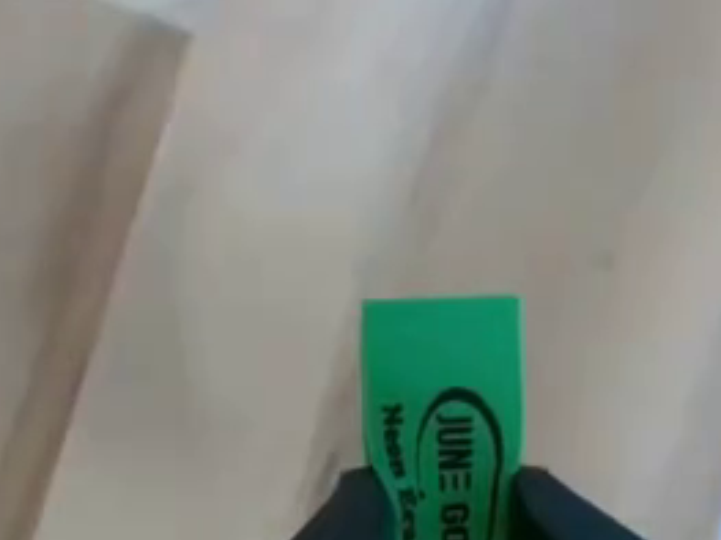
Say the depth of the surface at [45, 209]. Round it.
5in
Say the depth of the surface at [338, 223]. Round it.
5in
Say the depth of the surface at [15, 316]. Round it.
5in
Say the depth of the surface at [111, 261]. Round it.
5in
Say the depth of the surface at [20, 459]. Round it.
5in
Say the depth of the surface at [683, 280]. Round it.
6in
